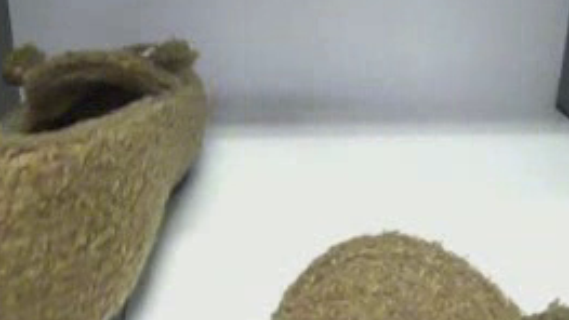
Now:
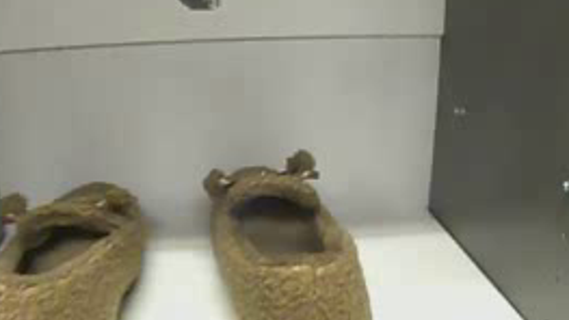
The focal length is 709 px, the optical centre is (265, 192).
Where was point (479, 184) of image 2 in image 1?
out of view
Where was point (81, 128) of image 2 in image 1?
out of view
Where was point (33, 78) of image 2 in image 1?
out of view
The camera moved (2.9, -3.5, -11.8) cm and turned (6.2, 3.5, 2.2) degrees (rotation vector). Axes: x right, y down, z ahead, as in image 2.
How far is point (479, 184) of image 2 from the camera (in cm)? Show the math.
In image 1: out of view, so can't triangulate
Depth ~ 45.9 cm
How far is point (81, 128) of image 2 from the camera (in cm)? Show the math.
In image 1: out of view, so can't triangulate
Depth ~ 50.7 cm
